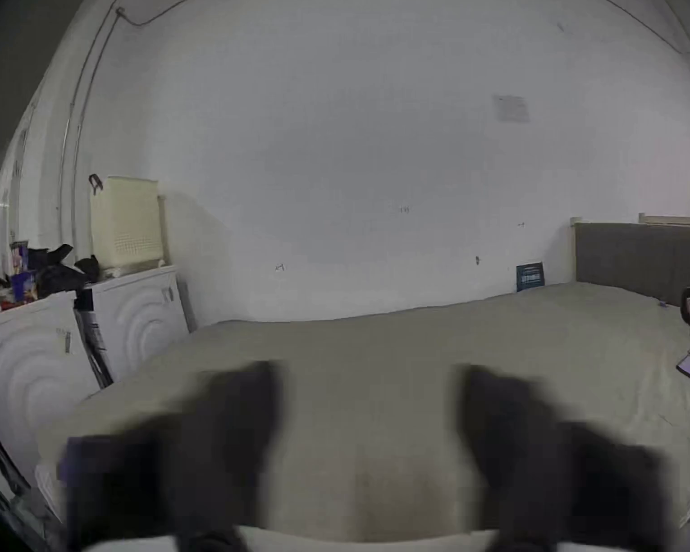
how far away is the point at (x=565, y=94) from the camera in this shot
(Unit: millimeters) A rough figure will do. 867 mm
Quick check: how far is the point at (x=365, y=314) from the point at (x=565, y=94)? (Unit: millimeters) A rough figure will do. 1809 mm
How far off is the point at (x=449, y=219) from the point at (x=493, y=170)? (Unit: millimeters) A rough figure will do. 355 mm
